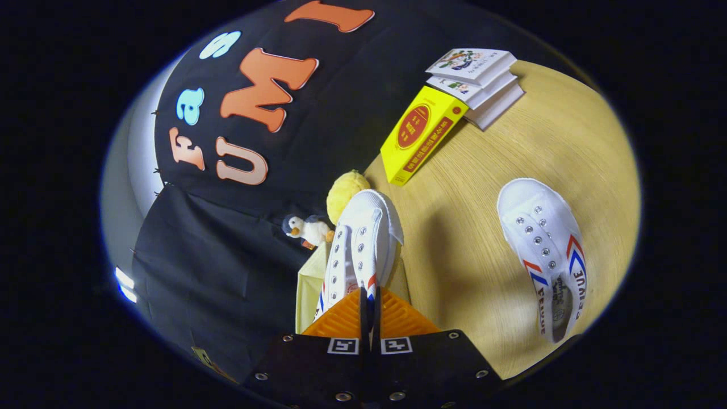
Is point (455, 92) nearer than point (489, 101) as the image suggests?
No

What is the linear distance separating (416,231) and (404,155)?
19.5cm

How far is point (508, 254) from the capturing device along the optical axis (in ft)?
0.61

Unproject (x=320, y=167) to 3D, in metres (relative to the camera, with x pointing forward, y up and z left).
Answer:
(0.775, 0.221, 0.219)

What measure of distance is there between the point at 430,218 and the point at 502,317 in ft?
0.78

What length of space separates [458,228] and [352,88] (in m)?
0.57

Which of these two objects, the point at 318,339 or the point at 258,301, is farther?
the point at 258,301

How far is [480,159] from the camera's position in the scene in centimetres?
27.1

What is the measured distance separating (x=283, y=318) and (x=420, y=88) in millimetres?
1369

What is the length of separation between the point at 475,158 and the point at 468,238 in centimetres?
16.4

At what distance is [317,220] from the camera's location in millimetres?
706

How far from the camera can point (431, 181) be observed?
1.203 feet

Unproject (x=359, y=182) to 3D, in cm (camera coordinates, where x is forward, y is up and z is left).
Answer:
(52.2, 9.7, 3.1)

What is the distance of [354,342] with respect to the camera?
0.211ft

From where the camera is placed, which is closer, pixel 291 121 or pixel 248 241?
pixel 291 121

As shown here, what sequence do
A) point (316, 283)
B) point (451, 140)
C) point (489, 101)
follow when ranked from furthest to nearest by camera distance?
point (316, 283) → point (451, 140) → point (489, 101)

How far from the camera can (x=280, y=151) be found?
680 millimetres

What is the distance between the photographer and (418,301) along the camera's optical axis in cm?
28.6

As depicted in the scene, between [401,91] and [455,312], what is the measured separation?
0.68 meters

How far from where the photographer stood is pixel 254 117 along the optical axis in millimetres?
522

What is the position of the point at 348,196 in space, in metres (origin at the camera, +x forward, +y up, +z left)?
(0.498, 0.047, 0.059)

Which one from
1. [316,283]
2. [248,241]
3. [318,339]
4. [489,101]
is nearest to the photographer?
[318,339]

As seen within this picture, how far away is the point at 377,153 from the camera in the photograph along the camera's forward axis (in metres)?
0.72
